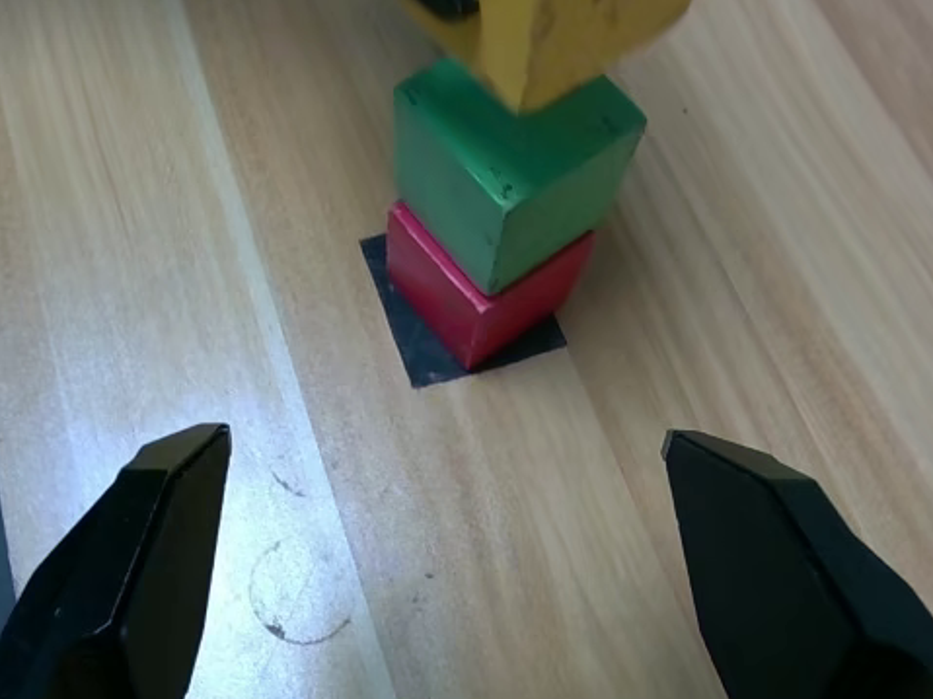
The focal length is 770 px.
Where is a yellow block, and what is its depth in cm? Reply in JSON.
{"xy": [563, 12], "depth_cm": 11.3}
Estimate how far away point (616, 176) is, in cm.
17.5
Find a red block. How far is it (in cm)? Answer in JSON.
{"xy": [468, 320], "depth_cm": 19.9}
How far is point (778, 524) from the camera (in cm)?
9.3
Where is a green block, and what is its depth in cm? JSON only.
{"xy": [503, 183], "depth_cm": 15.5}
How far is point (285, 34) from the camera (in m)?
0.270
